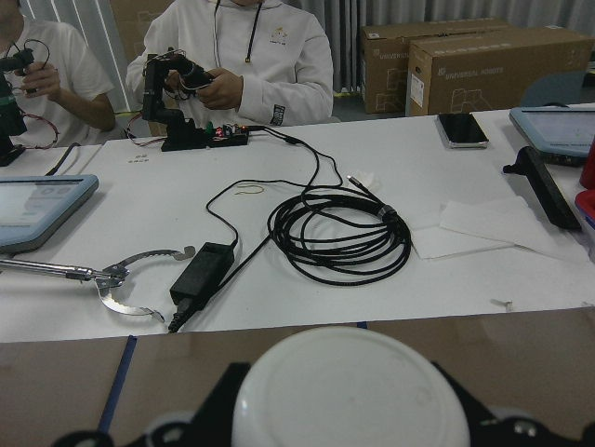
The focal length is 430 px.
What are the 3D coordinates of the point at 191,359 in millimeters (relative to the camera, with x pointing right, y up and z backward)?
(-106, -134, -425)

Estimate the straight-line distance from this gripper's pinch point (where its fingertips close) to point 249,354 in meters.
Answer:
0.280

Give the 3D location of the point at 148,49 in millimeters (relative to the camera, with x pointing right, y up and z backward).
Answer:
(-464, 533, -1326)

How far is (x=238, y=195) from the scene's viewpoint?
81.5cm

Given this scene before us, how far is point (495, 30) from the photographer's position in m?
2.662

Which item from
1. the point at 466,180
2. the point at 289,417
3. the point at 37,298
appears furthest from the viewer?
the point at 466,180

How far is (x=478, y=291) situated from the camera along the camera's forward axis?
1.871 ft

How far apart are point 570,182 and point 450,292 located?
35.7 cm

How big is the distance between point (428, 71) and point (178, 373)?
2.362 metres

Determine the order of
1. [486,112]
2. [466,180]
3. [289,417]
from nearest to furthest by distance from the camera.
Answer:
1. [289,417]
2. [466,180]
3. [486,112]

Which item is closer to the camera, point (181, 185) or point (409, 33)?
point (181, 185)

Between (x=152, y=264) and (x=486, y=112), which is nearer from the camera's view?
(x=152, y=264)

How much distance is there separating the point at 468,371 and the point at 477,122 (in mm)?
722

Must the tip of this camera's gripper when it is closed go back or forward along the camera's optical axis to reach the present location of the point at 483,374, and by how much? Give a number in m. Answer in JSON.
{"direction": "forward", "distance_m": 0.228}

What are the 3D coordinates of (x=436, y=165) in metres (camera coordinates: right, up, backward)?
(0.268, 0.114, -0.845)

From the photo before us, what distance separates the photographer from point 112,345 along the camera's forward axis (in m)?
0.446

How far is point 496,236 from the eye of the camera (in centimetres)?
65.5

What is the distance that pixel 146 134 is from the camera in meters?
1.124

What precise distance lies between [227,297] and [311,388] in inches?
19.44

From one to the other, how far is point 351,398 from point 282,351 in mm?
26

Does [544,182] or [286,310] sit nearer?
[286,310]

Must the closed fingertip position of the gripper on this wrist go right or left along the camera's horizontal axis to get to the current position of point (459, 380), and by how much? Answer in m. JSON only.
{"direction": "right", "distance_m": 0.131}

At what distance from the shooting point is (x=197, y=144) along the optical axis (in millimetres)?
993

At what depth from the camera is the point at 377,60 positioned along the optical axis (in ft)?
9.032

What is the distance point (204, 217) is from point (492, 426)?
2.270 feet

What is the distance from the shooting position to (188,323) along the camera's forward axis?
0.558m

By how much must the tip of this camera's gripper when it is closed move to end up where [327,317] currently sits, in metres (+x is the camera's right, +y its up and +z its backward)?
(0.025, -0.062, -0.396)
